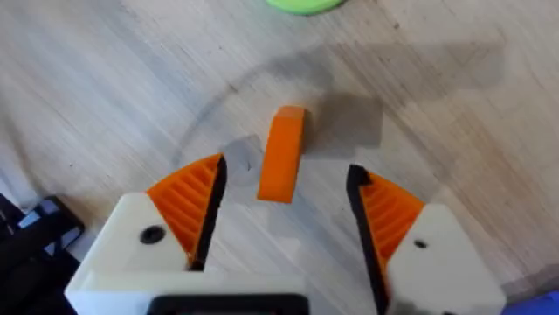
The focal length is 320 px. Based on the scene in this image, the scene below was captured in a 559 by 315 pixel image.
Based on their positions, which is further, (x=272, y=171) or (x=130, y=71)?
(x=130, y=71)

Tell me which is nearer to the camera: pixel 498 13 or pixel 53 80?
pixel 498 13

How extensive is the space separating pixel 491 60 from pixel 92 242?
37.4cm

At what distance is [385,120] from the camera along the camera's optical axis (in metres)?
0.244

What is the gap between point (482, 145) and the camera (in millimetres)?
241

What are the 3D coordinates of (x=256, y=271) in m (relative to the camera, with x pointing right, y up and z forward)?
(-0.025, -0.110, 0.297)

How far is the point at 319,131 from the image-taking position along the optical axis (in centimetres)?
25.2

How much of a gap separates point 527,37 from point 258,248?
10.30 inches

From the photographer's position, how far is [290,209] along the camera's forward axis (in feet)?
0.900

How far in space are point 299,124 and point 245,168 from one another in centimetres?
8.5

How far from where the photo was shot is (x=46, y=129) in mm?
278

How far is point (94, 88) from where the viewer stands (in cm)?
26.3

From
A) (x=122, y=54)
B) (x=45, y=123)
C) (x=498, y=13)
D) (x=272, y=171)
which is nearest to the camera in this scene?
(x=272, y=171)

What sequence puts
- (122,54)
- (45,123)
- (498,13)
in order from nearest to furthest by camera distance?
(498,13) → (122,54) → (45,123)

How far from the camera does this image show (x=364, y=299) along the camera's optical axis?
29.2cm

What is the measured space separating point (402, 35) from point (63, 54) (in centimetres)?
26.4

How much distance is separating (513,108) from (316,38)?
15.1 cm

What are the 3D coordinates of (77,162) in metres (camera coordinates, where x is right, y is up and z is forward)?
(-0.183, -0.008, 0.284)

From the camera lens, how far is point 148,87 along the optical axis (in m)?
0.258

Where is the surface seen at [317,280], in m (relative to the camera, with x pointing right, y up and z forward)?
(0.031, -0.117, 0.292)

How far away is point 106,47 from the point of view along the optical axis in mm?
252

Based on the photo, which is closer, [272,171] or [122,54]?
[272,171]

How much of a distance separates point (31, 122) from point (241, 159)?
0.618 ft
